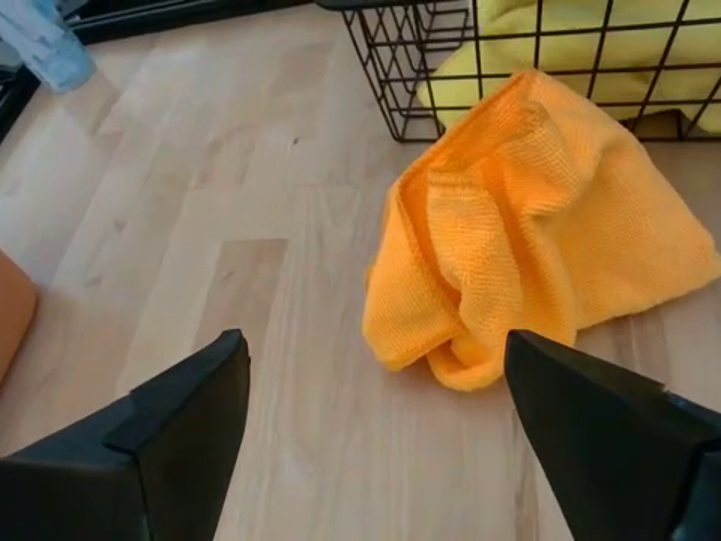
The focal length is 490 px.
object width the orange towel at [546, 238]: 14.9cm
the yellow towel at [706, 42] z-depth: 23.9cm
